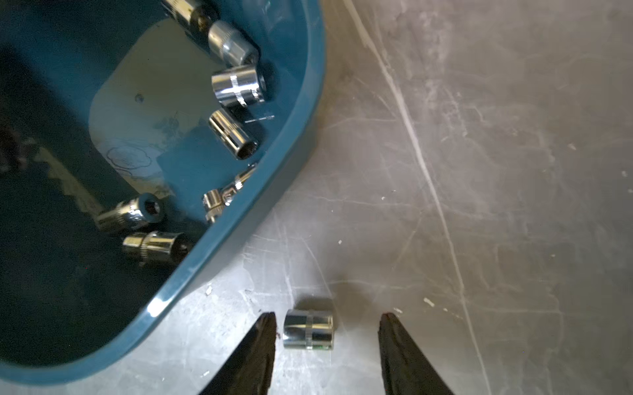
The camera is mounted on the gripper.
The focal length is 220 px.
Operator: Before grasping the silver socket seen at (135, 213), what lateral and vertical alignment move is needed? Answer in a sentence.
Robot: Move the gripper 4.1 in left and 1.0 in up.
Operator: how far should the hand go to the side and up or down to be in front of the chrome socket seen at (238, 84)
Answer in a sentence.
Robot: The offset is 1.9 in left and 3.4 in up.
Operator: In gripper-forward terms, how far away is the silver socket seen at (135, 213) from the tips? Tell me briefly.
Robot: 1.7 in from the fingertips.
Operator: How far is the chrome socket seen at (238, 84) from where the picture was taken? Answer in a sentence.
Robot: That's 4.9 in.
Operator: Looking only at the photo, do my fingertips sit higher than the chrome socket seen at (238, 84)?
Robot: No.
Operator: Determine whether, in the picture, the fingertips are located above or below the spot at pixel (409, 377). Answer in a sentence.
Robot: In the picture, the fingertips are above the spot at pixel (409, 377).
